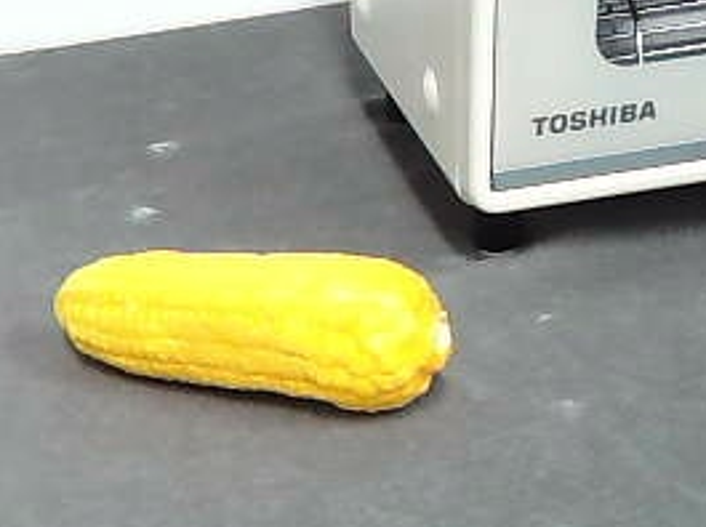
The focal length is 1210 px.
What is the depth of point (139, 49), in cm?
70.4
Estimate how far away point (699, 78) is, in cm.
39.0
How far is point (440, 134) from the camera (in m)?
0.433
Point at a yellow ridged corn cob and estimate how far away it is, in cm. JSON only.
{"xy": [347, 331], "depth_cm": 34.2}
